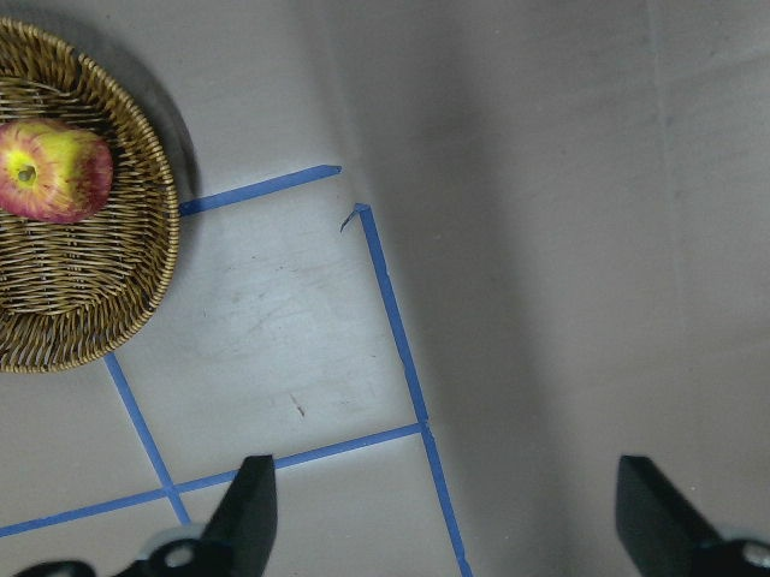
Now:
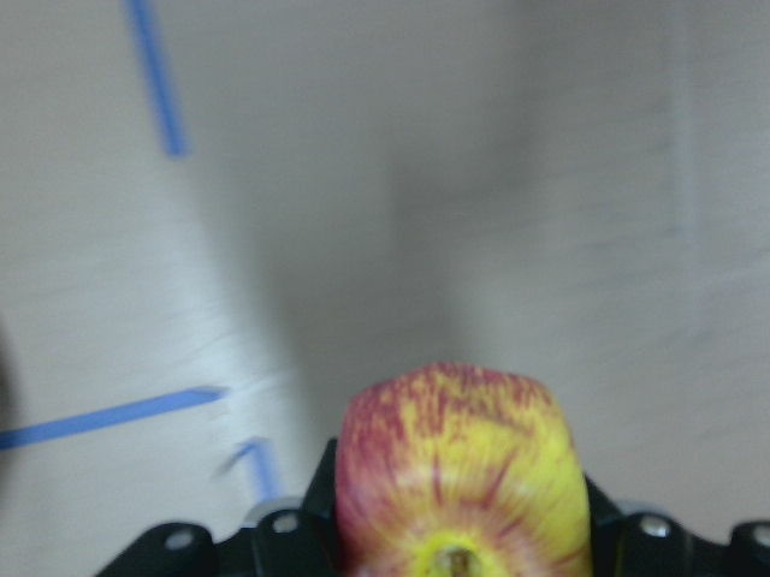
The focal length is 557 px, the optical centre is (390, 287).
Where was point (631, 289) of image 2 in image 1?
[684, 62]
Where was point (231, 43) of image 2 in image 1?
out of view
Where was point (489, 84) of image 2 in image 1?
out of view
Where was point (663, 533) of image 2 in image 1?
on the gripper
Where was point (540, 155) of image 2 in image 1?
out of view
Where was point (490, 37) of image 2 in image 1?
out of view
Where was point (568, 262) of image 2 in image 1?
[640, 44]
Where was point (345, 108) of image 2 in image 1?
out of view
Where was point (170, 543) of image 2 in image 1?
on the gripper
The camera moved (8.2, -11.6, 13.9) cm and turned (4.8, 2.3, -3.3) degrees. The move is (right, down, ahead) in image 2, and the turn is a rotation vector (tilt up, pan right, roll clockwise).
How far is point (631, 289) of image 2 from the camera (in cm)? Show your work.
Same point in image 1: (684, 62)
Lens distortion: small
Without the rotation = (684, 62) rotated by (-4.8, -2.3, 3.3) degrees = (659, 134)
Parallax in y = 134 - 289 = -155 px
Pixels from centre = 134 - 287 = -153 px
Depth = (focal length · move down - pixels from centre · move ahead) / parallax = (557 · (-11.6) - (-153) · 13.9) / (-155) = (-6461.2 - (-2126.7)) / (-155) = -4334.5 / (-155) = 28.0 cm
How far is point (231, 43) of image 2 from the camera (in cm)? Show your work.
Same point in image 1: out of view, so can't triangulate
Depth by eye ≈ 23.9 cm
